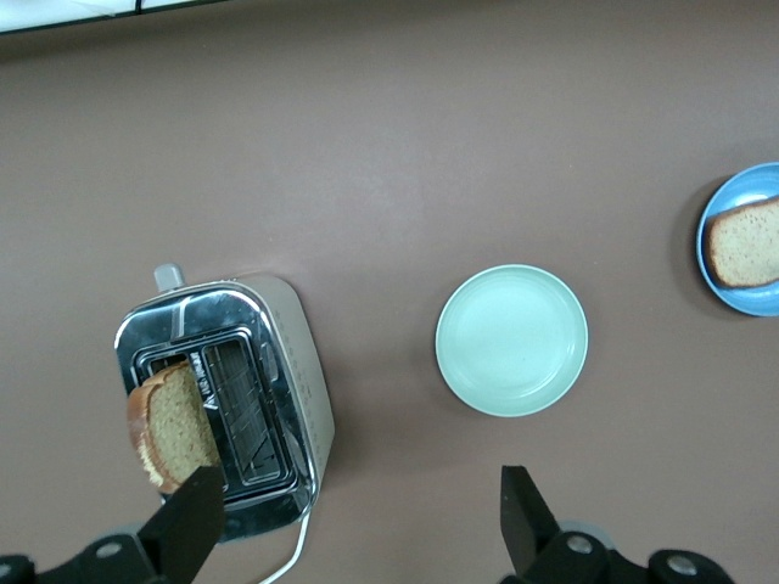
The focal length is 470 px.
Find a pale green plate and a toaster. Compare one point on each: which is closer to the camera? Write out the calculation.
Pale green plate: at (513, 325), depth ≈ 62.2 cm
Toaster: at (239, 329), depth ≈ 43.5 cm
Compare the depths: 43.5 < 62.2
Closer to the camera: toaster
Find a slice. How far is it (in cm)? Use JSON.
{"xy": [172, 437], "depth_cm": 41.5}
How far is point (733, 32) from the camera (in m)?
0.601
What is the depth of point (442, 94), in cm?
59.7
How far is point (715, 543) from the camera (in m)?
0.662
